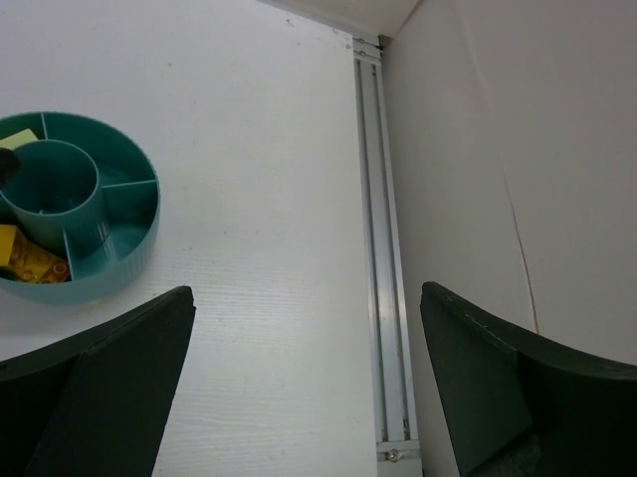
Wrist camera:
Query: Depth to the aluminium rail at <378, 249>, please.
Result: 53.5 cm
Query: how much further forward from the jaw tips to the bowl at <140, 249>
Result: 11.5 cm
